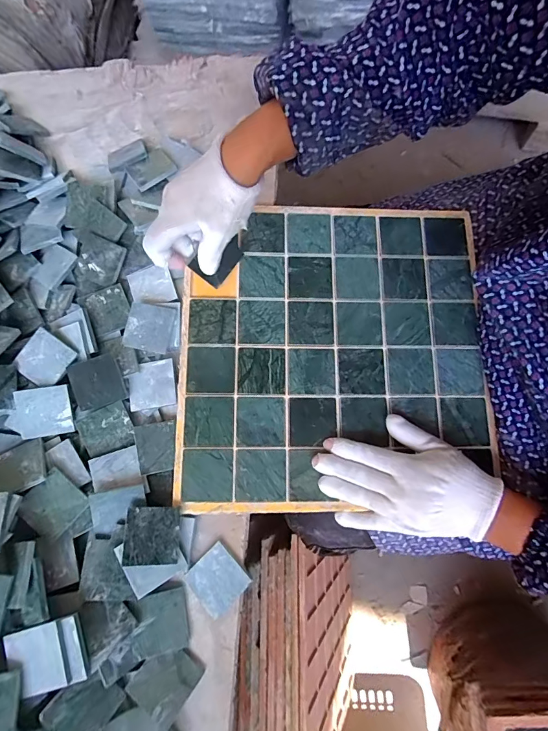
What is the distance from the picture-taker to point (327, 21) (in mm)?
800

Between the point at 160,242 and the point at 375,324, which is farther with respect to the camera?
the point at 375,324

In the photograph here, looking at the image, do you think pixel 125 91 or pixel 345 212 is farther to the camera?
pixel 125 91

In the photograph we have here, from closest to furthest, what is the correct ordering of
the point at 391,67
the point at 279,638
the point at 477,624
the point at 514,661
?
the point at 391,67
the point at 279,638
the point at 514,661
the point at 477,624

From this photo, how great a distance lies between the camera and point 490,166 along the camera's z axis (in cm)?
105.2

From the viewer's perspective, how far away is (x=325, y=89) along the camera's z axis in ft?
0.925

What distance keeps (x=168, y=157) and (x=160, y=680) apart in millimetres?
536

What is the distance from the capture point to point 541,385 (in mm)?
316

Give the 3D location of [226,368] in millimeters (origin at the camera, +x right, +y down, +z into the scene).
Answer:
(-49, 3, 395)

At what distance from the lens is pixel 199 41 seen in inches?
36.24

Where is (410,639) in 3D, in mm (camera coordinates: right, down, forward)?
(259, 520, 725)

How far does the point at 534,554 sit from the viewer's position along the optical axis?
1.019 feet

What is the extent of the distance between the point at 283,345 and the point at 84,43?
91.7 centimetres

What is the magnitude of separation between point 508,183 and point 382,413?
0.284 metres

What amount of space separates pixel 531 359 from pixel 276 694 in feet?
1.550

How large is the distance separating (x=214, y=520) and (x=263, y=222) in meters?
0.320

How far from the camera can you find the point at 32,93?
520 millimetres

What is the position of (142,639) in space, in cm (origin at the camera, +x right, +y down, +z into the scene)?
(-11.8, 24.6, 34.3)

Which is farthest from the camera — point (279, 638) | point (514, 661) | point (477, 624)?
point (477, 624)

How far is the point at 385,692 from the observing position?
704 millimetres

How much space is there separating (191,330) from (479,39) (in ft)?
1.093

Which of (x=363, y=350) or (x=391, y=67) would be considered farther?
(x=363, y=350)

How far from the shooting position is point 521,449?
14.51 inches
